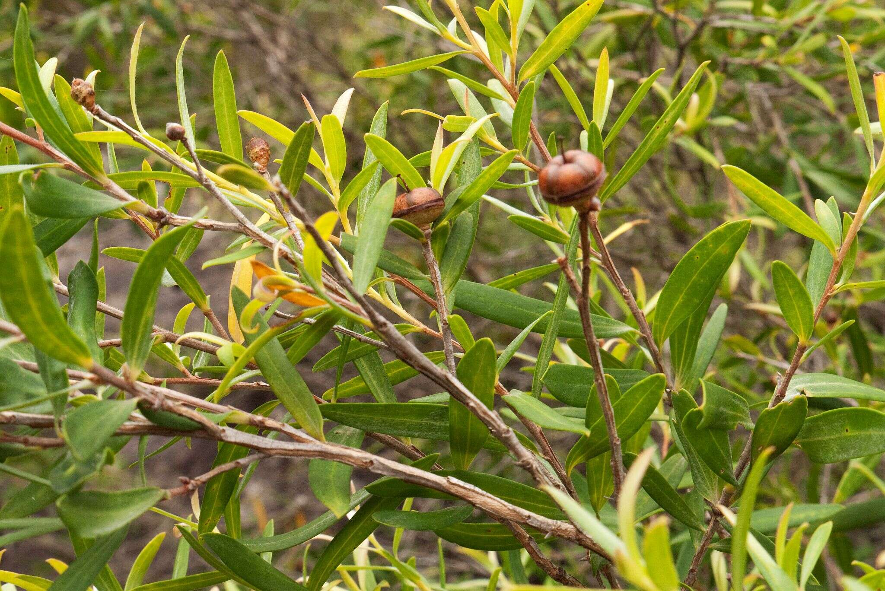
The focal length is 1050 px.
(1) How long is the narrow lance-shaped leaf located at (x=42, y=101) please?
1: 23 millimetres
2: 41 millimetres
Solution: 2: 41 millimetres
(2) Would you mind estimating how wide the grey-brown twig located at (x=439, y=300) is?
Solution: 2 millimetres
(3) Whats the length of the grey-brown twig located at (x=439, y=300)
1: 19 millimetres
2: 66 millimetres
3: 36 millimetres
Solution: 3: 36 millimetres
